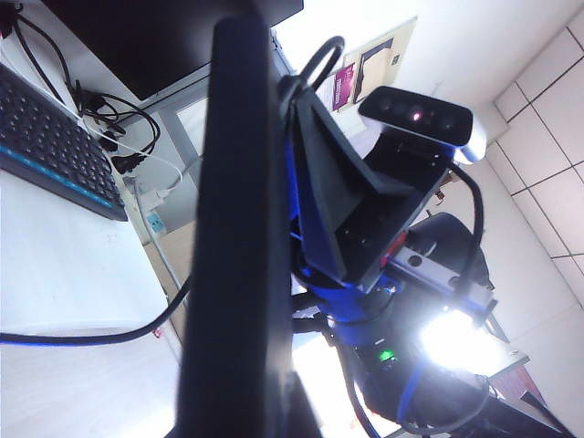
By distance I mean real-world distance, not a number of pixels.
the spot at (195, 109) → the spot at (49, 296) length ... 0.653 metres
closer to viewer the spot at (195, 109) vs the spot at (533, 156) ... The spot at (195, 109)
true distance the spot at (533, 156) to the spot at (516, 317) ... 1.392 metres
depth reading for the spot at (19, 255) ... 0.347 metres
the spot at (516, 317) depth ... 3.633 metres
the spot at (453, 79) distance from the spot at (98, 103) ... 1.786 metres
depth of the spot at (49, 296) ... 0.357 metres
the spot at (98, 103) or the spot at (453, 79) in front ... The spot at (98, 103)
